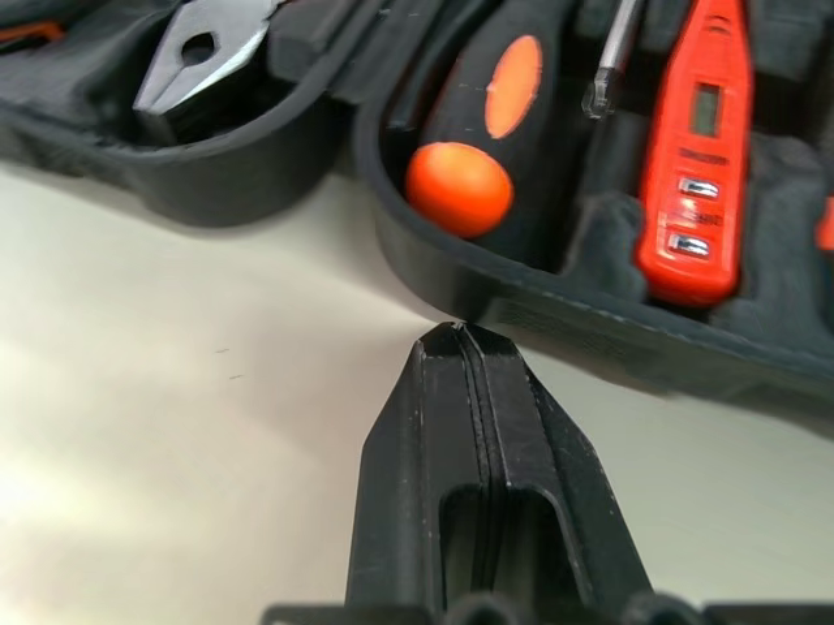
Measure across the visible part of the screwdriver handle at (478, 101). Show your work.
Physical size ~ 2.2 cm
Opposite edges: (444, 86), (543, 130)
Size in the image = sqrt((543 - 444)**2 + (130 - 86)**2) = 108 px
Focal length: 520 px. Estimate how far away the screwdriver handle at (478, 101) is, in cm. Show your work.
Distance from the camera = focal length * physical size / size in the image = 520 * 2.2 / 108 = 10.6 cm
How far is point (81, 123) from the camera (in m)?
0.097
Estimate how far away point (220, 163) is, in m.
0.095
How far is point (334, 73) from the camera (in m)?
0.101
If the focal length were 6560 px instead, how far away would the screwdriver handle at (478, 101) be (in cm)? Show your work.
Distance from the camera = focal length * physical size / size in the image = 6560 * 2.2 / 108 = 133.6 cm
